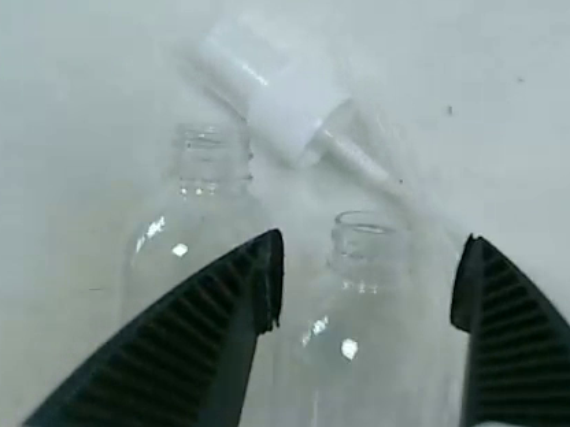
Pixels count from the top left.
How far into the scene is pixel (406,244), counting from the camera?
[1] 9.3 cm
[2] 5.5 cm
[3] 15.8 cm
[3]

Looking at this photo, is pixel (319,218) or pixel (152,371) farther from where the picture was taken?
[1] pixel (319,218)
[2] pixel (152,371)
[1]

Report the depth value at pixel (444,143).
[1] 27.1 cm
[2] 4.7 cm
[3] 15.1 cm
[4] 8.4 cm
[3]

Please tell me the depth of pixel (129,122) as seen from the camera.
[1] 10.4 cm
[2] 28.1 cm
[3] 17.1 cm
[3]

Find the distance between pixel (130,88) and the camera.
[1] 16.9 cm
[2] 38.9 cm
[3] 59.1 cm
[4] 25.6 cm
[1]

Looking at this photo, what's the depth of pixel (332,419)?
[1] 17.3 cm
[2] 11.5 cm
[1]

